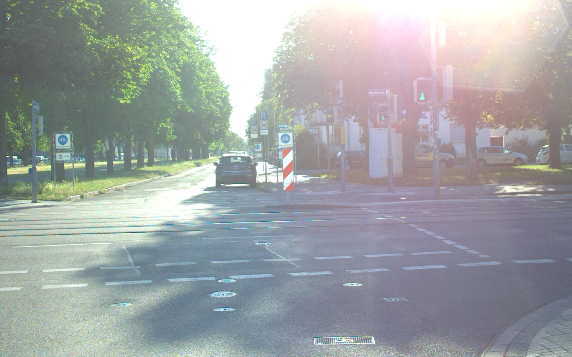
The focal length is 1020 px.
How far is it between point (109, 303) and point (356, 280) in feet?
9.47

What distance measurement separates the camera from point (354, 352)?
25.6ft

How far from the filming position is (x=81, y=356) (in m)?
7.73

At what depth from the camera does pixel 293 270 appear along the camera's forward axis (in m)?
12.4

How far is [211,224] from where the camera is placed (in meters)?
19.6

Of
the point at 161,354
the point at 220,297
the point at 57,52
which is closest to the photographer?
the point at 161,354

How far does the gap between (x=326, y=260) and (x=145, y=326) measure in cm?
482

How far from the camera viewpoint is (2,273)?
1284cm

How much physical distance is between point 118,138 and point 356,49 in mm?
30213

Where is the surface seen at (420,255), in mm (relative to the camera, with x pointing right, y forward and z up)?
(1837, 13790, -1080)

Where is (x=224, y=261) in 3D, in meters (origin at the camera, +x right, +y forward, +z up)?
(-0.79, 13.45, -1.13)

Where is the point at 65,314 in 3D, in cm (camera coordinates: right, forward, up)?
(-208, 972, -133)

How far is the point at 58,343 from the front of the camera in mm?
8307

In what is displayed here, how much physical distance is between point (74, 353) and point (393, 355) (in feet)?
8.01

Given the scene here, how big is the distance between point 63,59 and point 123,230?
21.8 metres

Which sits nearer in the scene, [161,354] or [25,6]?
[161,354]

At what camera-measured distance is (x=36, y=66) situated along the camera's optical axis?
41560 mm

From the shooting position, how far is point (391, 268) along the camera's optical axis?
12.5 meters

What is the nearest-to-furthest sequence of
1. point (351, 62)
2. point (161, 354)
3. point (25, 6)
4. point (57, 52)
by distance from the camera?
point (161, 354) < point (57, 52) < point (25, 6) < point (351, 62)

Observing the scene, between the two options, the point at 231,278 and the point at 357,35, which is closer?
the point at 231,278

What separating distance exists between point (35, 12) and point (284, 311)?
30.2 metres

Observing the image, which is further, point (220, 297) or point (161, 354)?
point (220, 297)

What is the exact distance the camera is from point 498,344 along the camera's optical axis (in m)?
8.02
